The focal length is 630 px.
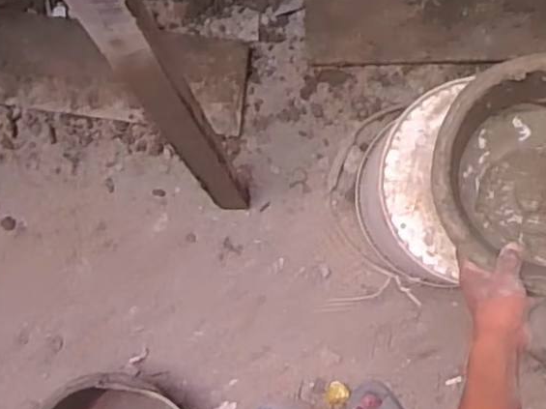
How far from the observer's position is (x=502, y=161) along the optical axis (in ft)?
2.319

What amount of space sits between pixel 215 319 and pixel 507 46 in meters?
0.712

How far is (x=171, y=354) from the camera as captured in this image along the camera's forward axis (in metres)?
1.157

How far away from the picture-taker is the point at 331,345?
112.8cm

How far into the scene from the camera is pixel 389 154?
2.582 feet

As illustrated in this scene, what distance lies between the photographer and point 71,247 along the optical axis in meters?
1.189

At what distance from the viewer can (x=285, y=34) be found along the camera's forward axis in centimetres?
118.0

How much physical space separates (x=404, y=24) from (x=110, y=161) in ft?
1.912

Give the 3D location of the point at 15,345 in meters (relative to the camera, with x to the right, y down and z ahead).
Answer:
(-0.456, 0.252, 1.186)

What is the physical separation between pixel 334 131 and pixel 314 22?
0.193 meters

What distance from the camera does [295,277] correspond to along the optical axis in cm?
113.2

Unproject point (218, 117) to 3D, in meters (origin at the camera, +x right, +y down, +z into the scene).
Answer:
(-0.095, -0.156, 1.149)

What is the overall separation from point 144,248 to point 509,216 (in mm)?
702

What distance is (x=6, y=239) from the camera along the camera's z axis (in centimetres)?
120.1

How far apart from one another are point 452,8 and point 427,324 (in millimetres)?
563

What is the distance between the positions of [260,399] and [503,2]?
2.696 ft

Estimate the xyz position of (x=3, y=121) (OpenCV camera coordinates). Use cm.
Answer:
(-48.5, -15.1, 120.6)

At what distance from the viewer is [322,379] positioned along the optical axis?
1.129m
